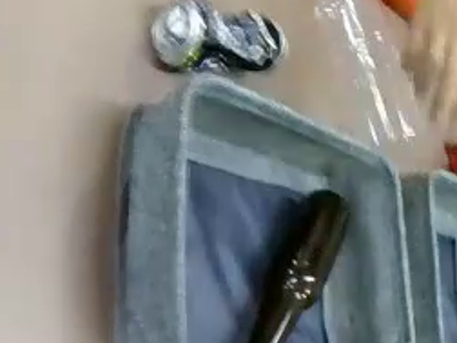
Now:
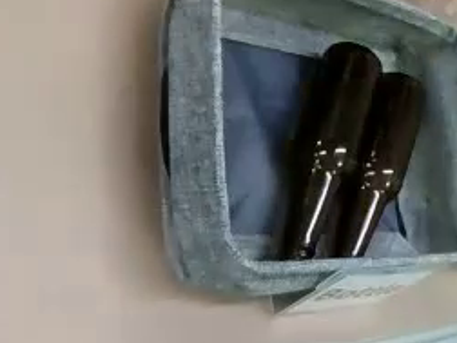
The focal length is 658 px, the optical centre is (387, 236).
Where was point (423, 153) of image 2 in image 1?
[349, 274]
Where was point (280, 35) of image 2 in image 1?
[227, 156]
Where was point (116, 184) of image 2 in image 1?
[74, 291]
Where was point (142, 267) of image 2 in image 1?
out of view
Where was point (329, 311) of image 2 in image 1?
out of view
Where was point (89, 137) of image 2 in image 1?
[51, 243]
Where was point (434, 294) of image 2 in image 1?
out of view
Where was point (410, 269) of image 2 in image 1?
out of view
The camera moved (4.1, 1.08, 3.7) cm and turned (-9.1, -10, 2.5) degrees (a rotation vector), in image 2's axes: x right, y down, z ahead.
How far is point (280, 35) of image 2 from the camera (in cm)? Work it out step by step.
Match in image 1: (227, 156)
Lens distortion: too large to triangulate
Depth by eye ≈ 53.0 cm
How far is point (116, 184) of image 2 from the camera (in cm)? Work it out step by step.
Match in image 1: (74, 291)
Lens distortion: too large to triangulate
Depth by eye ≈ 41.5 cm
